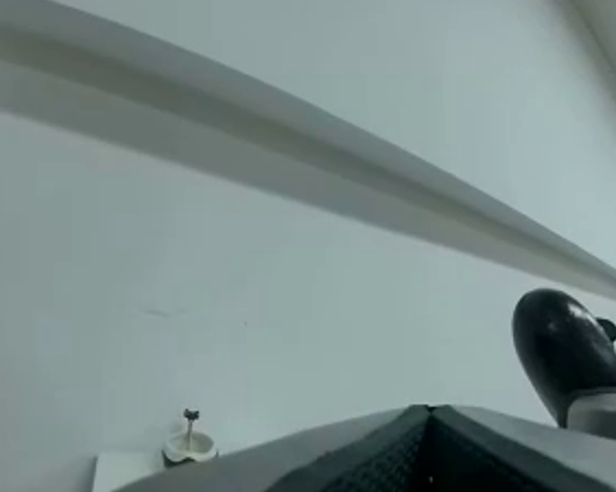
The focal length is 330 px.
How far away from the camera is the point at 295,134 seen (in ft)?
2.614

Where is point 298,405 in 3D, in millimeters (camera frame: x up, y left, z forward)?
(-382, 39, 775)

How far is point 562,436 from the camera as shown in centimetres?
5.7

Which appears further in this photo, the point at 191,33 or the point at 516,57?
the point at 516,57

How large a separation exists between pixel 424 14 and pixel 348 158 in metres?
0.480

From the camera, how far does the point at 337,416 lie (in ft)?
2.662

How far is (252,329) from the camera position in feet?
2.449

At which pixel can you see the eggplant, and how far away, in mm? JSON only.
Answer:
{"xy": [566, 346], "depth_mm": 108}

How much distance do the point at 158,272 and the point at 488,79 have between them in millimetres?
1063

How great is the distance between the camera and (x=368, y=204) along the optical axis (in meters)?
0.872

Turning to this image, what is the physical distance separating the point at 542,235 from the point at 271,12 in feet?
3.970

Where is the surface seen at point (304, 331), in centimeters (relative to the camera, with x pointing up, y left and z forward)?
(-20.2, 1.3, 79.2)

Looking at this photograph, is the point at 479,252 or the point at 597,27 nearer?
the point at 479,252

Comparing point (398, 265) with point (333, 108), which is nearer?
point (333, 108)

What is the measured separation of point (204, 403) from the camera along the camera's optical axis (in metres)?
0.698

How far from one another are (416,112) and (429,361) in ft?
2.403

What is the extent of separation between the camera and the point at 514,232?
3.733ft

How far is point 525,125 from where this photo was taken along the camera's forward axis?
3.177 feet
